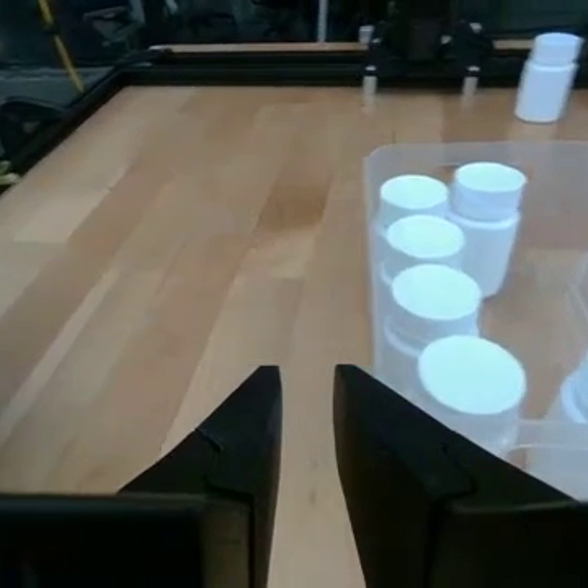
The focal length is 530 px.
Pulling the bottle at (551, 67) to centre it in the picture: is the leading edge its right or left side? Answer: Left
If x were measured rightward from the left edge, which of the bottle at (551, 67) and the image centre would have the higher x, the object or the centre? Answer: The object
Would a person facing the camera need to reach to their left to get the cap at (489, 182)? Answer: Yes
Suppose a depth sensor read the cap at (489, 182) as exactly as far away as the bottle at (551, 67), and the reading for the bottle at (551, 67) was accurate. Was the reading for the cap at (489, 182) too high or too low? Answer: Too high
